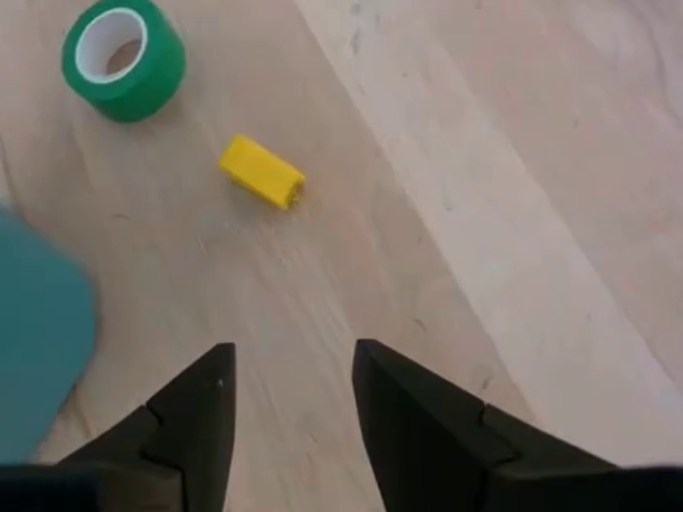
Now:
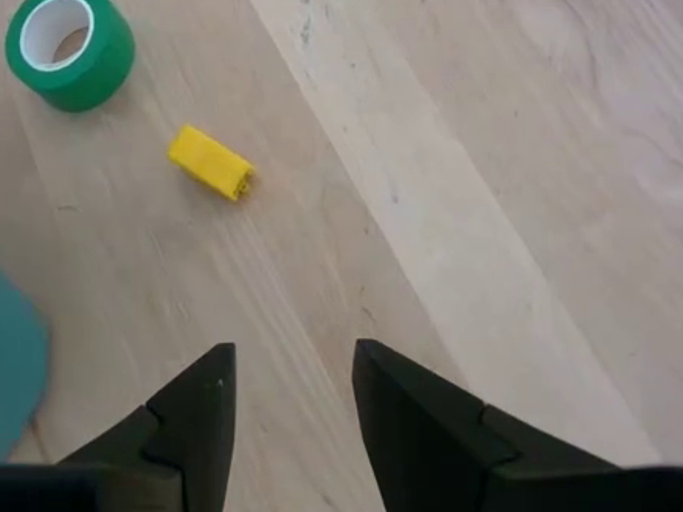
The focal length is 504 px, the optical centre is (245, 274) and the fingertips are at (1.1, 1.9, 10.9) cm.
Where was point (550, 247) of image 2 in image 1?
[612, 256]
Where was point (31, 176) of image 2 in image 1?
[84, 183]
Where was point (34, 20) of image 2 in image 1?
[89, 34]
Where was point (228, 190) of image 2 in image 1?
[279, 199]
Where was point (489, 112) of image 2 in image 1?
[548, 119]
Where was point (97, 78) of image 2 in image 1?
[148, 90]
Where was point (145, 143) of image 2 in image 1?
[195, 153]
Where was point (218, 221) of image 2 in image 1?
[267, 227]
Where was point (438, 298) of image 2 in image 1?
[493, 309]
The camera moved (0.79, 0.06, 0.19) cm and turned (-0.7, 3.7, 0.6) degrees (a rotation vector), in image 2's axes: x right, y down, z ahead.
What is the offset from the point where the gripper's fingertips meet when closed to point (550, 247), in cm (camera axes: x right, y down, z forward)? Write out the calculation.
In image 1: (612, 256)
Lens distortion: small, but there's too little parallax to triangulate reliably
Estimated depth ~ 19.7 cm
Right of the camera = (x - centre x) * depth / focal length = (550 - 245) * 19.7 / 504 = 11.9 cm
Down from the camera = (y - centre y) * depth / focal length = (247 - 274) * 19.7 / 504 = -1.1 cm
From the fingertips = (right, down, depth) - fingertips = (11.9, -1.1, 19.7) - (1.1, 1.9, 10.9) = (10.8, -3.0, 8.8) cm
If I closed now, would that point be between the fingertips? no
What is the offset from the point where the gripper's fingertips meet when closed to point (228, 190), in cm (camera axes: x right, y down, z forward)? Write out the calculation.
In image 1: (279, 199)
Lens distortion: small
Without the rotation = (279, 199) rotated by (0.7, -3.7, -0.6) degrees = (246, 193)
Shift in x = 246 - 228 = 18 px
Pixels from centre = 246 - 245 = 1 px
Depth = (focal length * move right - pixels from centre * move ahead) / shift = (504 * 0.79 - 1 * 0.19) / 18 = (398.16 - 0.19) / 18 = 397.97 / 18 = 22.1 cm
Right of the camera = (x - centre x) * depth / focal length = (228 - 245) * 22.1 / 504 = -0.7 cm
Down from the camera = (y - centre y) * depth / focal length = (190 - 274) * 22.1 / 504 = -3.7 cm
From the fingertips = (right, down, depth) - fingertips = (-0.7, -3.7, 22.1) - (1.1, 1.9, 10.9) = (-1.8, -5.6, 11.2) cm
If I closed now, would that point be between the fingertips? no
